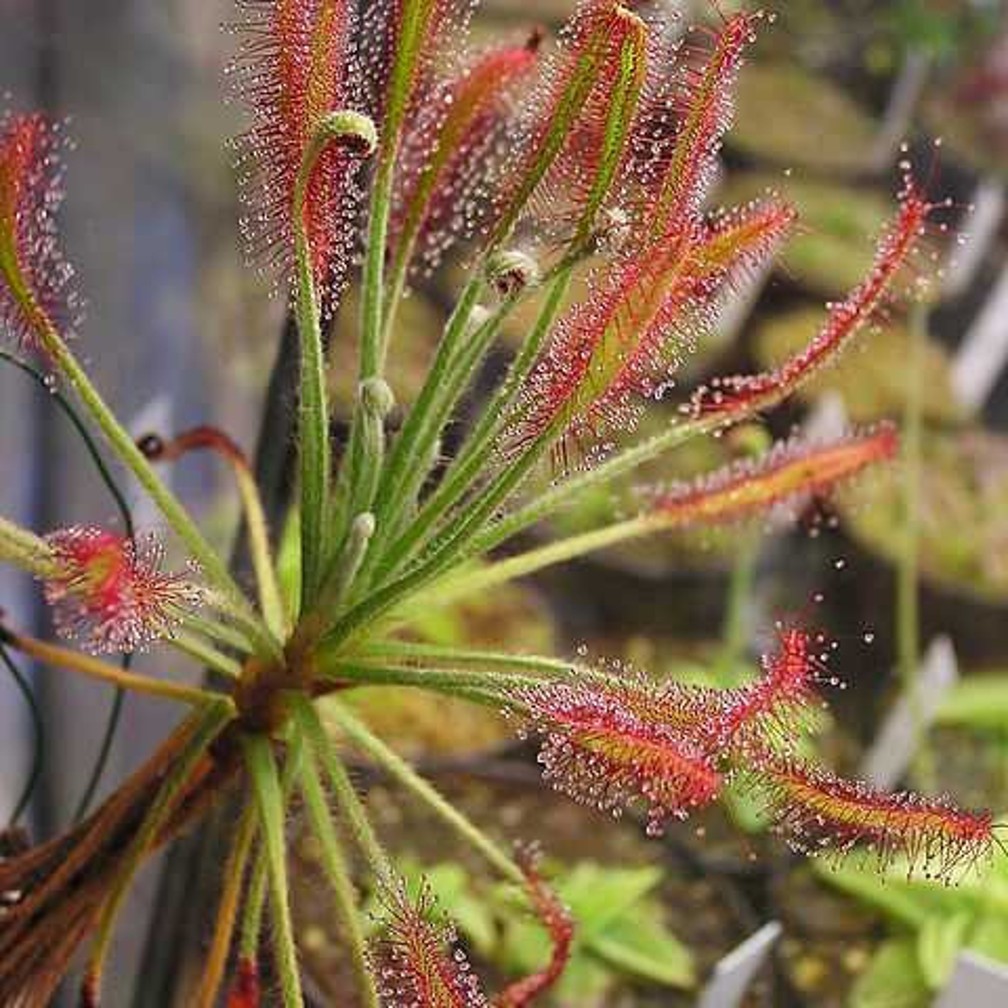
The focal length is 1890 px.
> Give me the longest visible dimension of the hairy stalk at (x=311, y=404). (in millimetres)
78 mm
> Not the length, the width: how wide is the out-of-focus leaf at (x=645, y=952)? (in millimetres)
13 mm
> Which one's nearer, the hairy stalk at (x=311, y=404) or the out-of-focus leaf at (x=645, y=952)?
The hairy stalk
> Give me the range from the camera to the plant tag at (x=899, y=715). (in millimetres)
477 mm
